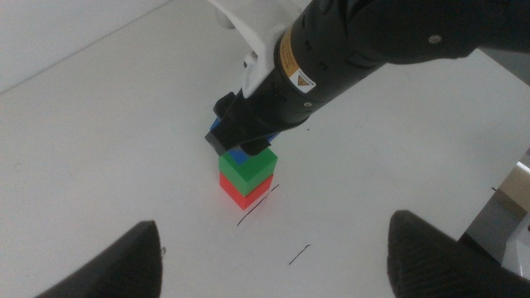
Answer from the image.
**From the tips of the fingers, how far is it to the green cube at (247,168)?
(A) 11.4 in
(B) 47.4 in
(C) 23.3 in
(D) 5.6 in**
(A)

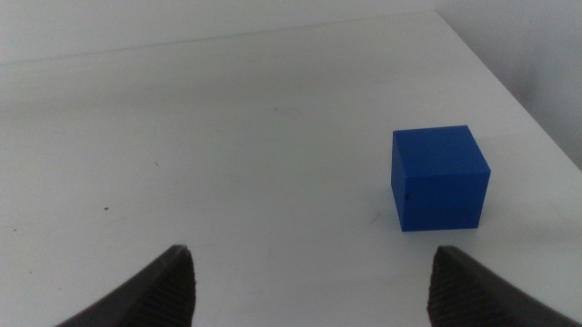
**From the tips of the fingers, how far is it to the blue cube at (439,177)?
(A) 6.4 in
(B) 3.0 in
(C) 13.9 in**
(A)

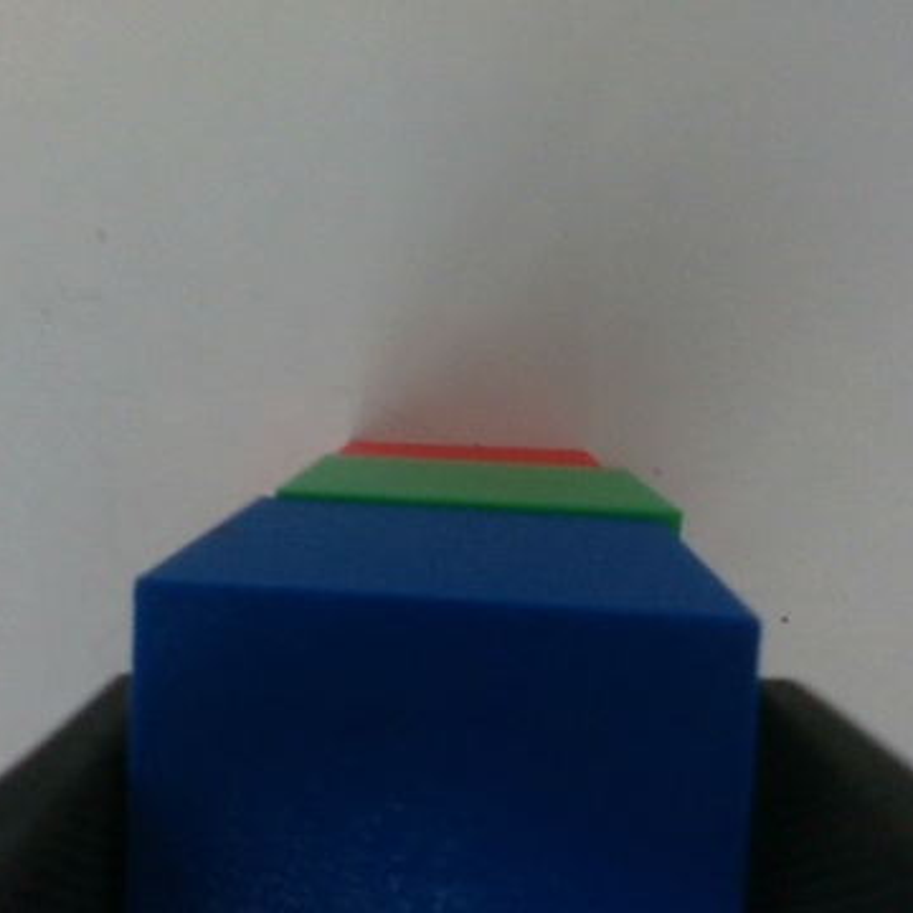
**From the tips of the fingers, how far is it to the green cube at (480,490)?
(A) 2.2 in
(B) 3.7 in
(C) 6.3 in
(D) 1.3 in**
(A)

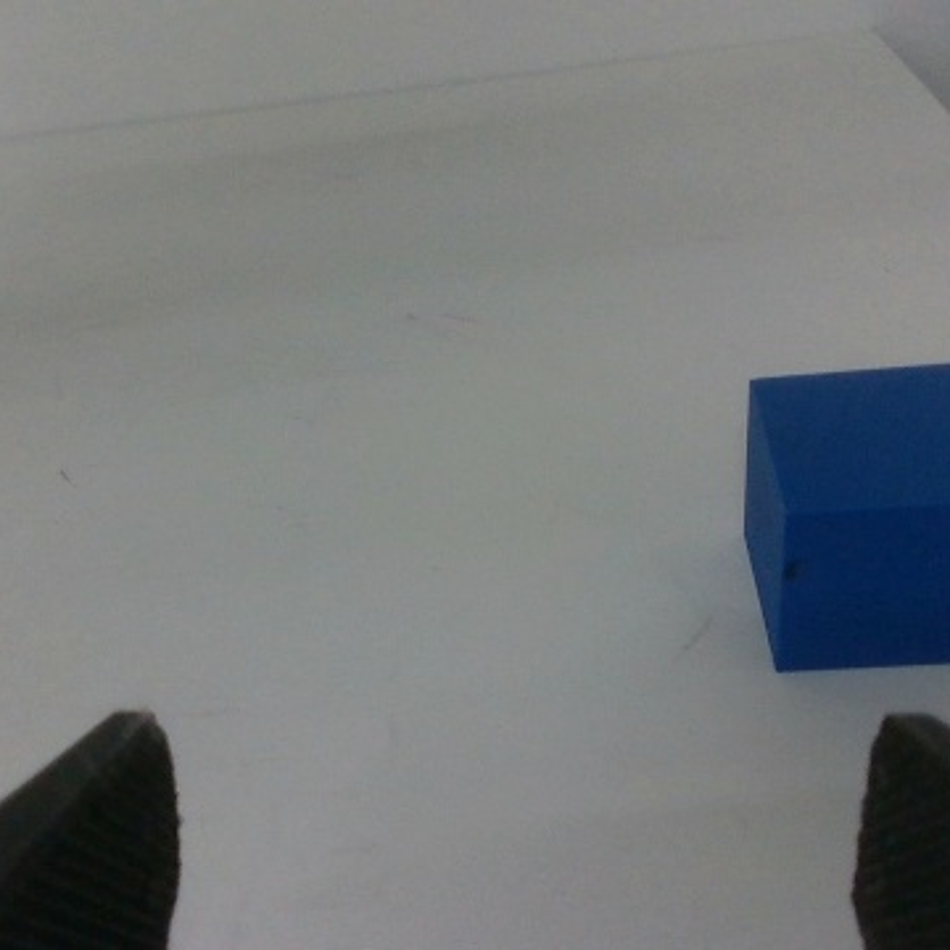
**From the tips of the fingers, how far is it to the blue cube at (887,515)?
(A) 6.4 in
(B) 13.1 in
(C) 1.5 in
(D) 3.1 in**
(A)

